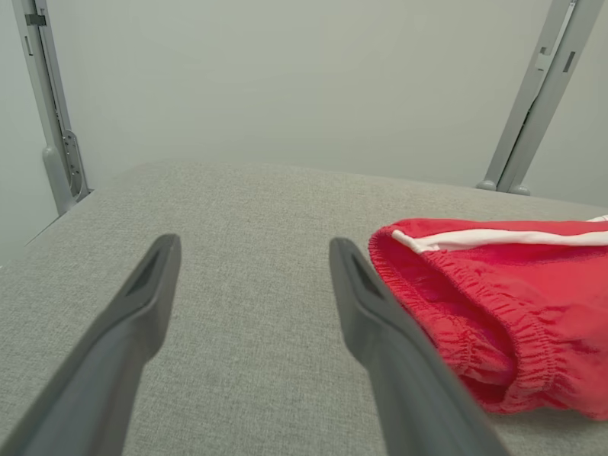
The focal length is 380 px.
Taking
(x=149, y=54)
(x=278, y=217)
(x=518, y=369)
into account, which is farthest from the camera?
(x=149, y=54)

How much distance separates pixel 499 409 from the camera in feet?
0.702

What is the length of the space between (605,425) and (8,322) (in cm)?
38.1

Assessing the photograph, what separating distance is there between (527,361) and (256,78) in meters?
0.724

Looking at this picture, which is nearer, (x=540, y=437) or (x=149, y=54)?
(x=540, y=437)

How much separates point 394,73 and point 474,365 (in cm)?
66.2

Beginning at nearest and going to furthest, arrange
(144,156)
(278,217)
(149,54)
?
1. (278,217)
2. (149,54)
3. (144,156)

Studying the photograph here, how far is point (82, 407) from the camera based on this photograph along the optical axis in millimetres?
56

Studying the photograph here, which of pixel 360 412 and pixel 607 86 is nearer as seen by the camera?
pixel 360 412

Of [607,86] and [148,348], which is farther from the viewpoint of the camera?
[607,86]

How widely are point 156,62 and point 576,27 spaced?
2.577 feet

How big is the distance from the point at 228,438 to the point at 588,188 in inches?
36.00

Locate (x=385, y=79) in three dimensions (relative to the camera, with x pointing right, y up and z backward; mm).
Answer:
(157, 292, -762)

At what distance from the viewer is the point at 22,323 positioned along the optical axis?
232mm

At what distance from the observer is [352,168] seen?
33.87 inches

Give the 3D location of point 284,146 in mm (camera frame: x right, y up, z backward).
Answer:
(-44, 185, -847)

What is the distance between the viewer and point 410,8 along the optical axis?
0.695 m

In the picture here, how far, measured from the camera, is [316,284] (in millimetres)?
290

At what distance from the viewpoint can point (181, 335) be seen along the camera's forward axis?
23.7 cm

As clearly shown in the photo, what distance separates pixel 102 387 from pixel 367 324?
0.180 ft

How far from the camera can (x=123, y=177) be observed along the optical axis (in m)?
0.448

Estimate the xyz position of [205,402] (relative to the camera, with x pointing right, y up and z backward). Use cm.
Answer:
(-5.5, -9.9, -20.4)

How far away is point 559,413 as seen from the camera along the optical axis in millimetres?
230
